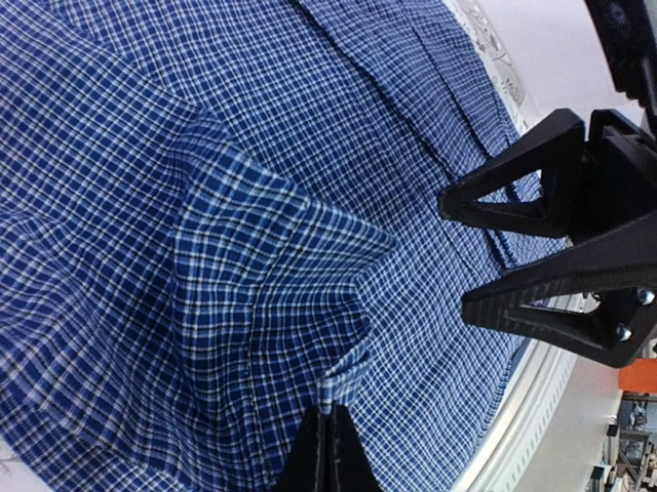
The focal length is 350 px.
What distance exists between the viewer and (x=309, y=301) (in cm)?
13.6

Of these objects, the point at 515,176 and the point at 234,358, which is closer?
the point at 234,358

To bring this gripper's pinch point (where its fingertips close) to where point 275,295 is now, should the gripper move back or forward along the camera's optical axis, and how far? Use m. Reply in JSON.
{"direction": "forward", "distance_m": 0.030}

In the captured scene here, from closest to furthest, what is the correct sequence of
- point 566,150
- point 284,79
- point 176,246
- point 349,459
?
point 349,459, point 176,246, point 566,150, point 284,79

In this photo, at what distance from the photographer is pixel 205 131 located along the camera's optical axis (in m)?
0.126

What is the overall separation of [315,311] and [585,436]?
58.7cm

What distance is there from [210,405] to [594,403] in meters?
0.630

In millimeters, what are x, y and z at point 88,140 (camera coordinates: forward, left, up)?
(116, 96, 41)

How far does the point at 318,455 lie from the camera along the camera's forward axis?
69 millimetres

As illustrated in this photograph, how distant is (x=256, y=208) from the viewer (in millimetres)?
101

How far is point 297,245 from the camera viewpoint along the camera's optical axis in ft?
0.373

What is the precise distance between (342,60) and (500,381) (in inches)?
10.41

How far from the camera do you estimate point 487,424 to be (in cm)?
23.0

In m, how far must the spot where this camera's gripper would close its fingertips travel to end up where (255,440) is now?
0.030

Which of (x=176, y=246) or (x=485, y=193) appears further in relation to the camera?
(x=485, y=193)

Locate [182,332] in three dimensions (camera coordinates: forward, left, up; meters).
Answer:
(0.097, 0.043, -0.027)

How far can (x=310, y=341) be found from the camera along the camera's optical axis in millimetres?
125

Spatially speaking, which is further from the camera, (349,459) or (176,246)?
(176,246)

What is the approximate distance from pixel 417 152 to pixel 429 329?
11.4cm

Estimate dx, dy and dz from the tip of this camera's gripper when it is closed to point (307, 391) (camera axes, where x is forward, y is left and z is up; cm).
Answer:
(1.4, 0.6, 0.3)

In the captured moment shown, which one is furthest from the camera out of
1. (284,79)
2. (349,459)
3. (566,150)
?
(284,79)

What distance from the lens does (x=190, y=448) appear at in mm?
107

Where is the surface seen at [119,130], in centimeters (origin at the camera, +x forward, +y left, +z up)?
(12.4, 8.6, 4.6)

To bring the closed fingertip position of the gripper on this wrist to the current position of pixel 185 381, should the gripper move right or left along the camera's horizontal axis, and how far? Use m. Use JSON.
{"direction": "left", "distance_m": 0.053}

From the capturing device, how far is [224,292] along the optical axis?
0.349 ft

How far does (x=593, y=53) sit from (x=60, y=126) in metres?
0.418

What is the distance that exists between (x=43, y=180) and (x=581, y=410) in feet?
2.057
